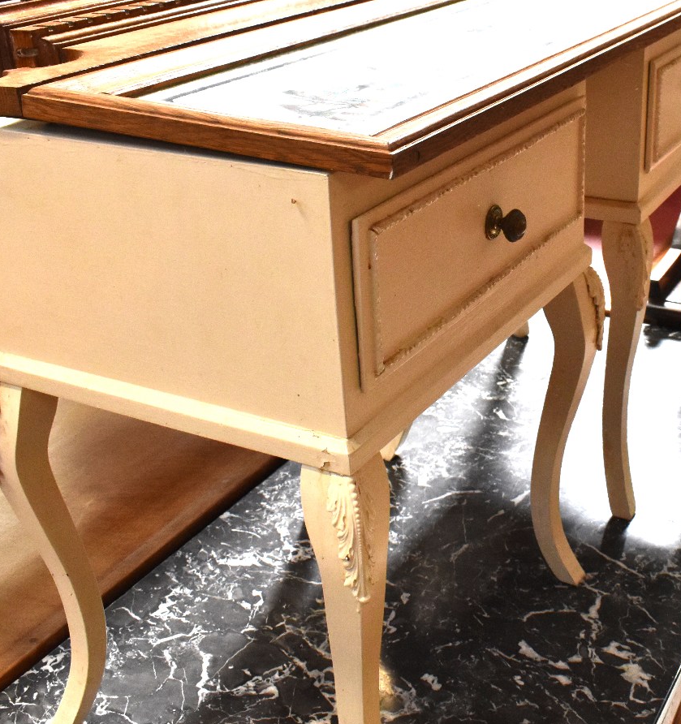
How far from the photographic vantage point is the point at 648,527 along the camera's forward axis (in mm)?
1539

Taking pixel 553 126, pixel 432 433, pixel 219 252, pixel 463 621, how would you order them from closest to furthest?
pixel 219 252 < pixel 553 126 < pixel 463 621 < pixel 432 433

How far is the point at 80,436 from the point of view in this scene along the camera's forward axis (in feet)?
5.68

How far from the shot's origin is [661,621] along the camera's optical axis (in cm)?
136

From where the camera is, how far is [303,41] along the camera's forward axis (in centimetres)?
104

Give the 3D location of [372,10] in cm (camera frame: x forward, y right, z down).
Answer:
(119, 4, -41)

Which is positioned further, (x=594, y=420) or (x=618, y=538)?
(x=594, y=420)

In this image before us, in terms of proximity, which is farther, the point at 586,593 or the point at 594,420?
the point at 594,420

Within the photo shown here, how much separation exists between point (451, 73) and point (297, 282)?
0.27 m

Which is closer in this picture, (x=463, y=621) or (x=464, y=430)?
(x=463, y=621)

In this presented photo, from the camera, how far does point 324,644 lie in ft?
4.40

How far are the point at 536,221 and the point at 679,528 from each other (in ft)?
2.20

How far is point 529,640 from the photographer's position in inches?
52.4

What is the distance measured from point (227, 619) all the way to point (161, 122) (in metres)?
0.79

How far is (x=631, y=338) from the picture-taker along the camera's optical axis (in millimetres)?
1463

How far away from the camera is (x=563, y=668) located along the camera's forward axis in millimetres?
1286

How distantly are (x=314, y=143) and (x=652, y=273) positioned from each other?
5.10 ft

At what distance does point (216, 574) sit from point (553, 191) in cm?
73

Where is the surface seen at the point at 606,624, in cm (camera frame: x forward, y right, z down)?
(136, 35, 35)

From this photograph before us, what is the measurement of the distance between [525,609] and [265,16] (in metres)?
0.83

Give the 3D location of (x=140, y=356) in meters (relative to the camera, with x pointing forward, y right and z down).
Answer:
(0.94, -0.18, 0.00)

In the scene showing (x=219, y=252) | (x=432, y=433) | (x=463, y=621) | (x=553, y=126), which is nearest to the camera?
(x=219, y=252)

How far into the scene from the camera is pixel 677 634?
134 centimetres
